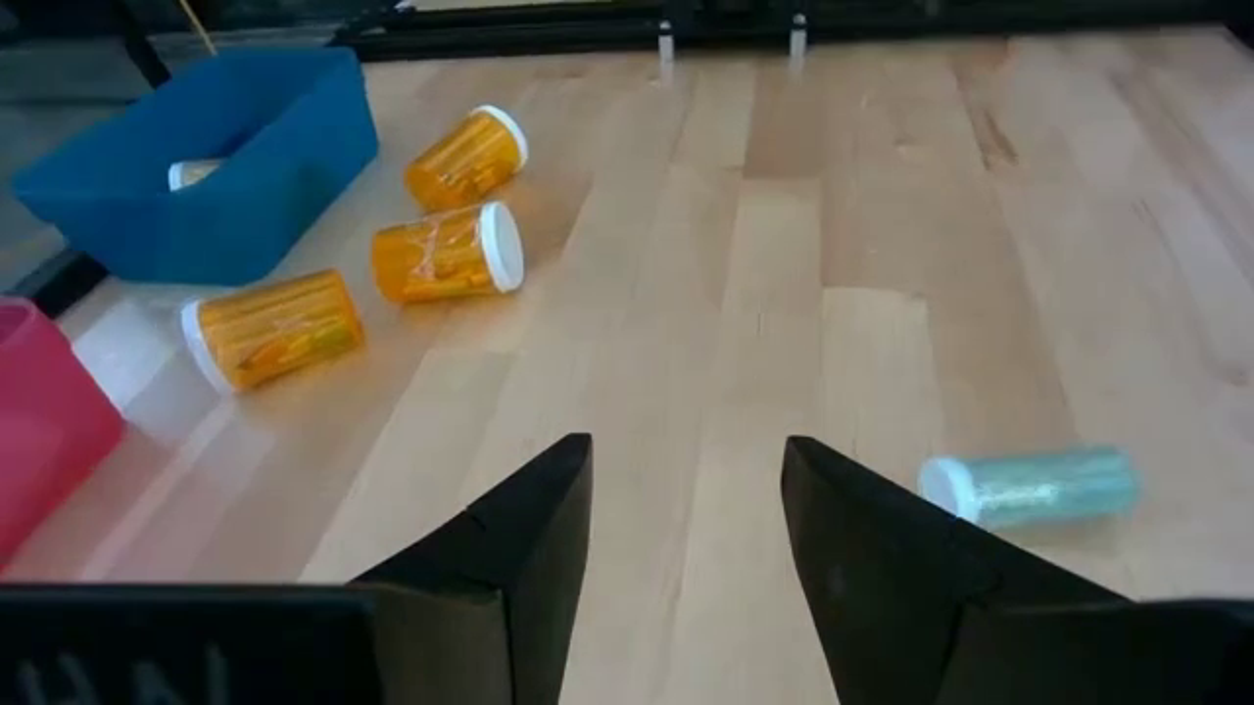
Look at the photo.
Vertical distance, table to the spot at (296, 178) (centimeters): 3.7
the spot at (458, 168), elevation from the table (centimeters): 2.6
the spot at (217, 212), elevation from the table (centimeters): 5.1
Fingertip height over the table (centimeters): 12.3
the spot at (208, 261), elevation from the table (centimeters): 2.0
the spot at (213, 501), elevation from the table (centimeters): 0.0
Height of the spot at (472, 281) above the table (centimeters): 2.0
